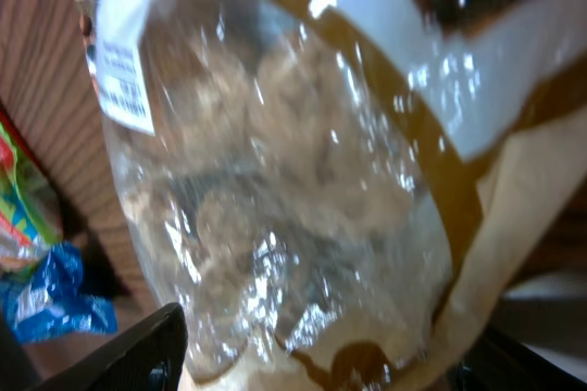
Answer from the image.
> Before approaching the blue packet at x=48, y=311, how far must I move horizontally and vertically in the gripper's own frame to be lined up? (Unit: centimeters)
left 15.0 centimeters / down 7.2 centimeters
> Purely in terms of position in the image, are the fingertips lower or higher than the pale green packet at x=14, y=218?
lower
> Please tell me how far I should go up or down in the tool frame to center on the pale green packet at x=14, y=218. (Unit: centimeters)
down 2.6 centimeters
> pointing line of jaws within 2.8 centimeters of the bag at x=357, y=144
nope
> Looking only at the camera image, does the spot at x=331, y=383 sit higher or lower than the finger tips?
lower
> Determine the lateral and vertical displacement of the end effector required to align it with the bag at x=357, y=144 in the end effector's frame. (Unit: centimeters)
right 1.1 centimeters / up 4.6 centimeters
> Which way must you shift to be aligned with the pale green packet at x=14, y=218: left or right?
left
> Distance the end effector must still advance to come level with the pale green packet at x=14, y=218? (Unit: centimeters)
10.4 centimeters
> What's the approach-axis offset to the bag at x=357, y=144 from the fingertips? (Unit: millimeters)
11 millimeters
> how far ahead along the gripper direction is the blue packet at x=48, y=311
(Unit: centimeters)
8.0 centimeters
